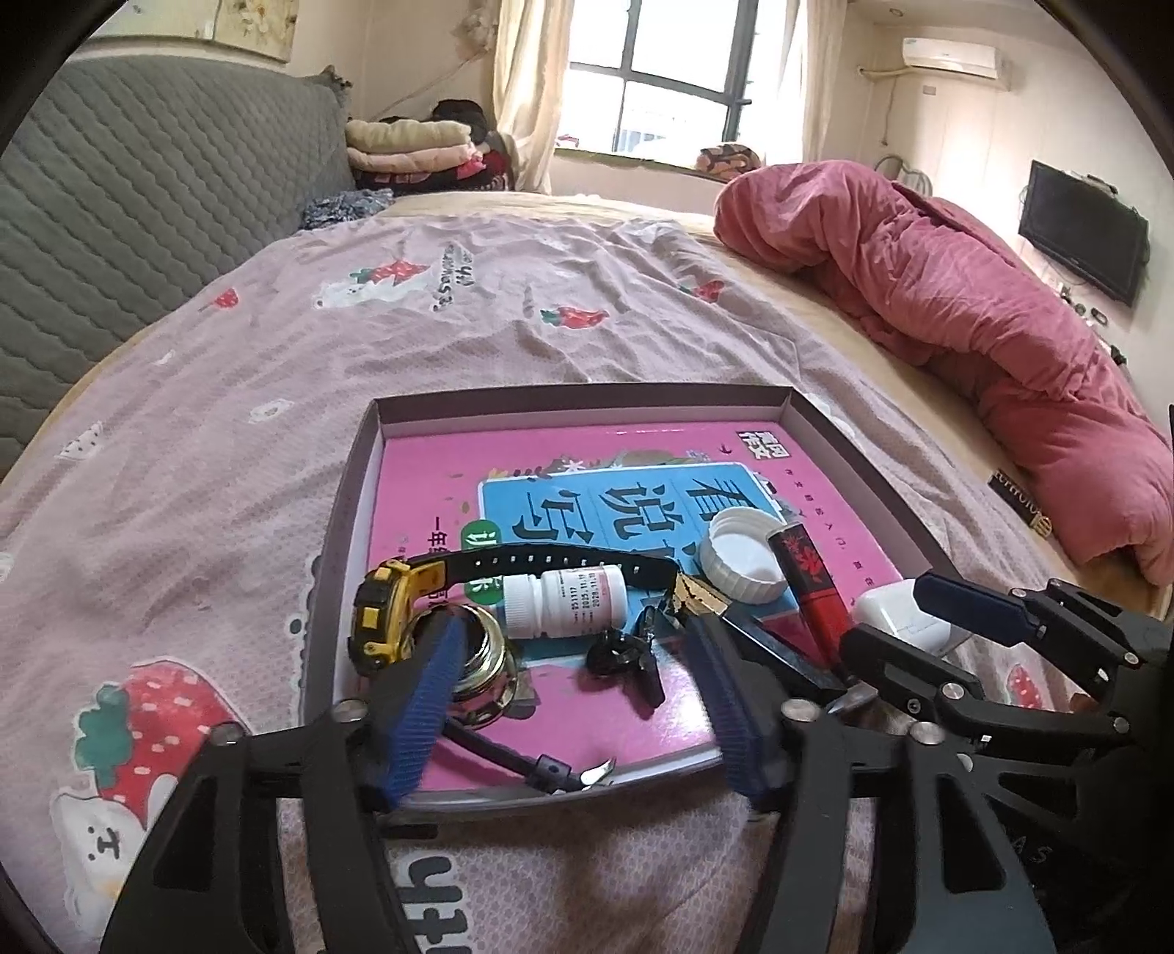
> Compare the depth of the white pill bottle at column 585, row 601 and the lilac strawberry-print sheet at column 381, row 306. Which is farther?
The lilac strawberry-print sheet.
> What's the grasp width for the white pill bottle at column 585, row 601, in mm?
~25 millimetres.
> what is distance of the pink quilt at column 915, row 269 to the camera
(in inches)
~19.8 inches.
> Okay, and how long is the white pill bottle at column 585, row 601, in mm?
~46 millimetres.
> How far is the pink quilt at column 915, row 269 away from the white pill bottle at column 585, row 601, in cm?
~75.4 centimetres.
